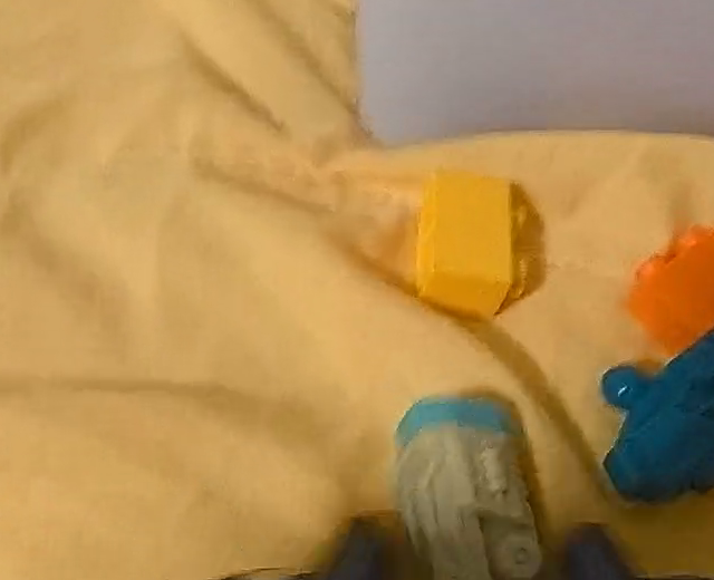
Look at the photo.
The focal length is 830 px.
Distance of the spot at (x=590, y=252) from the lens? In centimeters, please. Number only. 19.9
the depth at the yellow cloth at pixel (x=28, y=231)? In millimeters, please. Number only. 201
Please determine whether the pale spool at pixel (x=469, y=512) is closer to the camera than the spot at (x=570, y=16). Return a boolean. True
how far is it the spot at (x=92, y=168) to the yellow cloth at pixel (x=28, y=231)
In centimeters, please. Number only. 2.4
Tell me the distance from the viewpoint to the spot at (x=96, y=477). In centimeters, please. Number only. 16.1
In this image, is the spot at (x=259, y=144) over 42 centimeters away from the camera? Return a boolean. False
